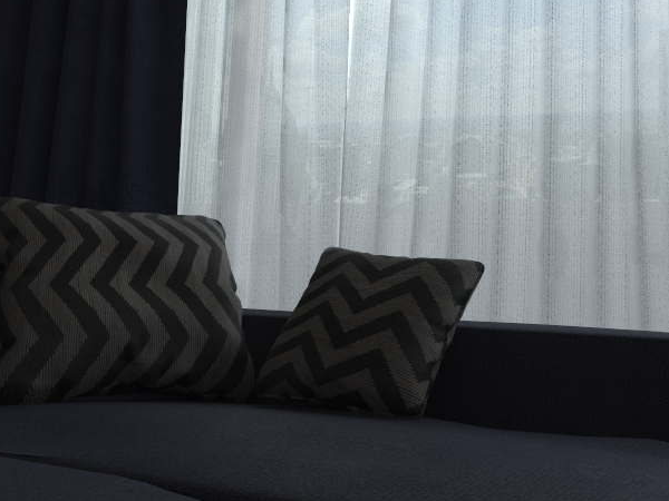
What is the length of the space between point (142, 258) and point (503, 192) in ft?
3.45

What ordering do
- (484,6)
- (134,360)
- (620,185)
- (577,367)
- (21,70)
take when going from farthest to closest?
(21,70) > (484,6) > (620,185) > (134,360) > (577,367)

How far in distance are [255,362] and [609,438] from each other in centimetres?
89

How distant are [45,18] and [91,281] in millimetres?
1776

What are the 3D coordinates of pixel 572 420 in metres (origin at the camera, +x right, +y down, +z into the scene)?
(0.47, 0.33, 1.96)

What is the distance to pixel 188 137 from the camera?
3.33 m

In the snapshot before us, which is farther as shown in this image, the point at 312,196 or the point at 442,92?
the point at 312,196

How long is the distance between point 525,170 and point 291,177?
749 millimetres

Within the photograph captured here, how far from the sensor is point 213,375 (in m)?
2.20

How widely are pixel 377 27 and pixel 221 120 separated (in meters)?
0.60

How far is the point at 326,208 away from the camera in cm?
303

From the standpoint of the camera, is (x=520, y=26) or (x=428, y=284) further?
(x=520, y=26)

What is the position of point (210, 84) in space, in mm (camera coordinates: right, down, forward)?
(-420, -563, 3313)

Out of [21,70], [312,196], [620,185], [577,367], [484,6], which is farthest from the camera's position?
[21,70]

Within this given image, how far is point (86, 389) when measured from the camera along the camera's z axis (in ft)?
6.80

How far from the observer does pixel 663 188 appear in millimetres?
2537

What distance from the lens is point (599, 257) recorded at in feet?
8.47

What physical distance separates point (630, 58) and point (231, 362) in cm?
131

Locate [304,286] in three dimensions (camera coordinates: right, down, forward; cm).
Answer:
(-9, 11, 307)

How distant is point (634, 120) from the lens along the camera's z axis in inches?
99.3

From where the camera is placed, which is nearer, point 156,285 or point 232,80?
point 156,285

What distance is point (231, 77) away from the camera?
3.21 m

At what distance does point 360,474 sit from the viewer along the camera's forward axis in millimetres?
1369
